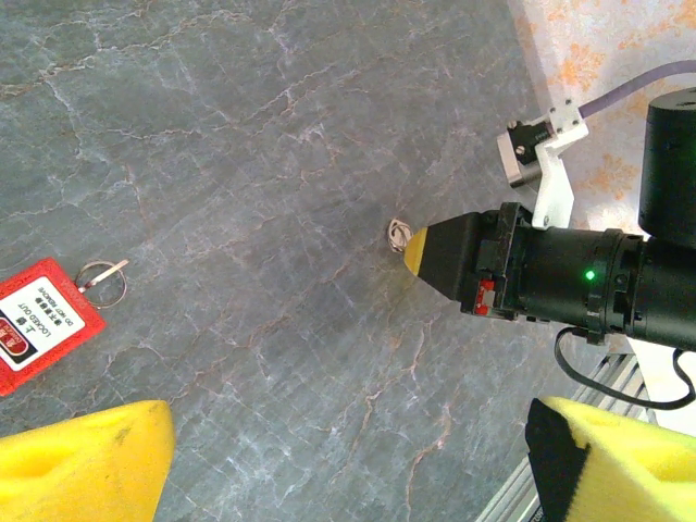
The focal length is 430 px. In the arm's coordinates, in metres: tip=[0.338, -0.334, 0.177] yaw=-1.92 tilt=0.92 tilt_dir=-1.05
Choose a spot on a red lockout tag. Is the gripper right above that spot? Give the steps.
Red lockout tag: pixel (47, 318)
Where the gripper would land: (149, 382)
Gap right in the picture ≈ -0.048 m
Gap up in the picture ≈ 0.029 m
Picture right, in the arm's axes = (cos(yaw), sin(yaw)) = (cos(-1.92), sin(-1.92)) = (-0.342, -0.940)
Picture up, in the arm's axes = (-sin(yaw), cos(yaw)) = (0.940, -0.342)
Move = gap right × picture right + gap up × picture up = -0.048 × (-0.342, -0.940) + 0.029 × (0.940, -0.342) = (0.044, 0.035) m
Target = tip + move = (0.338, -0.334) + (0.044, 0.035) = (0.382, -0.299) m
Distance to move = √(0.044² + 0.035²) = 0.056 m
Lined up (within 0.02 m)? 0.056 ≥ 0.02, so no
